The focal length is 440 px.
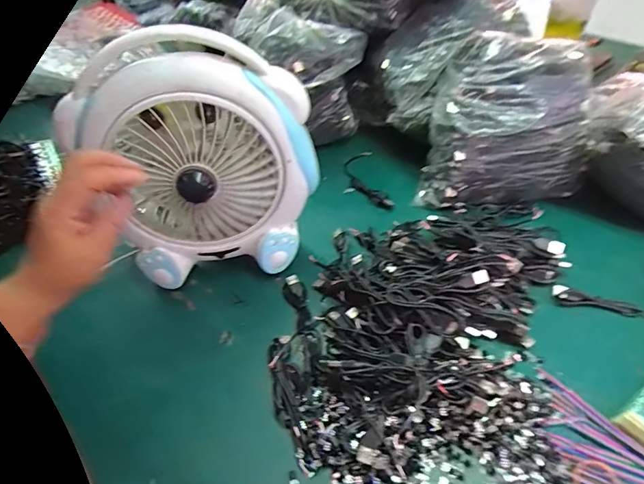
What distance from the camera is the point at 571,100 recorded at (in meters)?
0.543

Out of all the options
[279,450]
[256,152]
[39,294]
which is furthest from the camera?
[256,152]

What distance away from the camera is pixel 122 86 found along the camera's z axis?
0.406 metres

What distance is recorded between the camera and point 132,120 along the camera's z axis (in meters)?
0.423

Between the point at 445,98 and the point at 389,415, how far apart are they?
16.10 inches

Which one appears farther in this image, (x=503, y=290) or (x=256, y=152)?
(x=503, y=290)

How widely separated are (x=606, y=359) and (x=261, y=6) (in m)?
0.634

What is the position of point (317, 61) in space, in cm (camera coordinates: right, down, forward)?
(-0.6, -25.4, 61.8)

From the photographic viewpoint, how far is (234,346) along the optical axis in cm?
47.9

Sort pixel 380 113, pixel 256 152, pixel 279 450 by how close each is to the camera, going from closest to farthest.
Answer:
1. pixel 279 450
2. pixel 256 152
3. pixel 380 113

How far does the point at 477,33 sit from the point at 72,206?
516 mm

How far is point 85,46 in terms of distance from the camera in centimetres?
88.5

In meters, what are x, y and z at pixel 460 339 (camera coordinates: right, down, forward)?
(0.141, 0.099, 0.447)

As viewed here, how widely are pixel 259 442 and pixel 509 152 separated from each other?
444mm

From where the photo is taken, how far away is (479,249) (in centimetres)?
49.1

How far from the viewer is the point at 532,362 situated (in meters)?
0.442

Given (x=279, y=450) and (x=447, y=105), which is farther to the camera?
(x=447, y=105)

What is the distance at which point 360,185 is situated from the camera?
64.7 centimetres

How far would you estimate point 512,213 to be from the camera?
1.922ft

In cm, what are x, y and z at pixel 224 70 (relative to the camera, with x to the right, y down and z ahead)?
(-9.4, -16.7, 42.6)

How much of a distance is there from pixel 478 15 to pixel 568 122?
19.7 cm

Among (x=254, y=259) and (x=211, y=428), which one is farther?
(x=254, y=259)

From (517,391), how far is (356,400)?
15.1 cm
